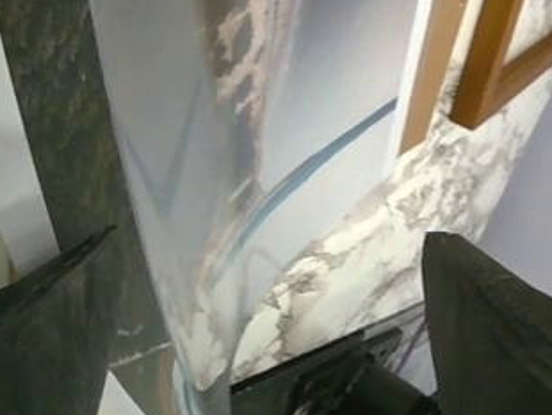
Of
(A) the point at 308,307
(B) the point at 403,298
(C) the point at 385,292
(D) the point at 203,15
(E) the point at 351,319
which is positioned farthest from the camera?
(B) the point at 403,298

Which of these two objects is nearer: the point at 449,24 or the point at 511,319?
the point at 511,319

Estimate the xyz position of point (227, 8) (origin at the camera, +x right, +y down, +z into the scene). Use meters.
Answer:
(-0.016, -0.066, 0.227)

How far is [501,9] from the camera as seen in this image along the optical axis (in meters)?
0.44

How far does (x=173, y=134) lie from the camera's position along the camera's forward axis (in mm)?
227

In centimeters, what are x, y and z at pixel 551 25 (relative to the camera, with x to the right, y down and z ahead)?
(24.9, -16.4, 61.0)

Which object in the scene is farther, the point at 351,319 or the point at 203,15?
the point at 351,319

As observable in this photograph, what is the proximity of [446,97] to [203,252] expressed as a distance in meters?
0.26

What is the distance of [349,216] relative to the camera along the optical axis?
0.43m

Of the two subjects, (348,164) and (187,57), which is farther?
(348,164)

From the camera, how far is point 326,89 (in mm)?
320

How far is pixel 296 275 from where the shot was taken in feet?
1.33

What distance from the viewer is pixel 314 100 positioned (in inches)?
12.37

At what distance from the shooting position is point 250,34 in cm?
24.5

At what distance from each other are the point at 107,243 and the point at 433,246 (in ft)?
0.21

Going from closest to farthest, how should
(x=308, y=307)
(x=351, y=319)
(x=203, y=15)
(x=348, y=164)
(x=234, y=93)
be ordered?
(x=203, y=15) → (x=234, y=93) → (x=348, y=164) → (x=308, y=307) → (x=351, y=319)

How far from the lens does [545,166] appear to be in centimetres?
77.4

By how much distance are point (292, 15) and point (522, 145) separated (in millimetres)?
558

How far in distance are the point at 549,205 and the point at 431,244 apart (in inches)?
27.40

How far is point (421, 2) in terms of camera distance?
1.175ft

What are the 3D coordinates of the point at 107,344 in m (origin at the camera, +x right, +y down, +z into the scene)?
(-0.033, 0.027, 0.143)

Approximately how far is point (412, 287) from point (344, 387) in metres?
0.13

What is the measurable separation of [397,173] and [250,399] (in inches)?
6.84
